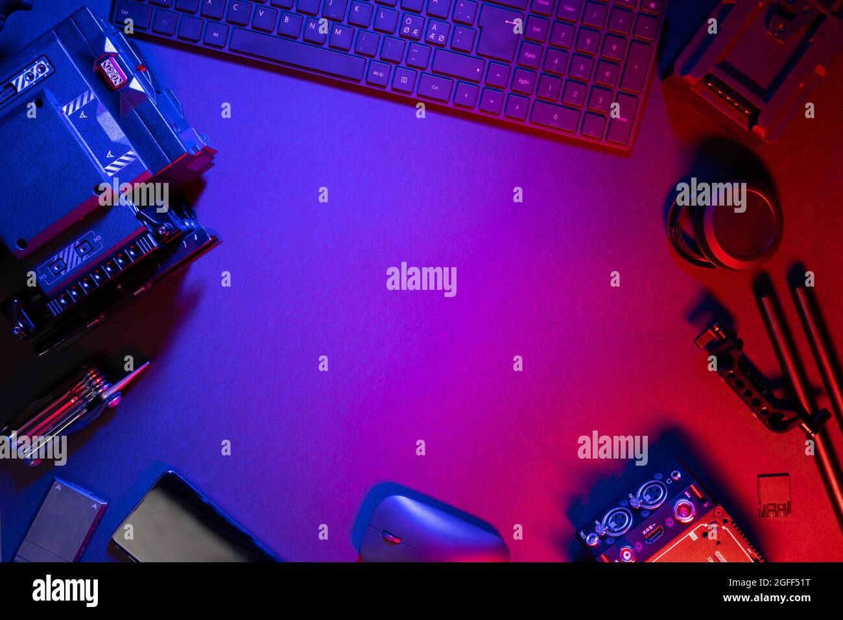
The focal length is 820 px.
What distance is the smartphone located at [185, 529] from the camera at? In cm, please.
I'd estimate 58.1 cm.
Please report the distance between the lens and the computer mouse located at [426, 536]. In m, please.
Maybe 0.569 m.
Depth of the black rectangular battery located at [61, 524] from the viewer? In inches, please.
Somewhere near 23.1 in.
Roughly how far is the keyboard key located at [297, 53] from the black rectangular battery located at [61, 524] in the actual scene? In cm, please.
Just about 37.4 cm.
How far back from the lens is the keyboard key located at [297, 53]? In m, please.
Estimated at 0.581 m.
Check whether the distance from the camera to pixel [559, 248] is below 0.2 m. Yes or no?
no
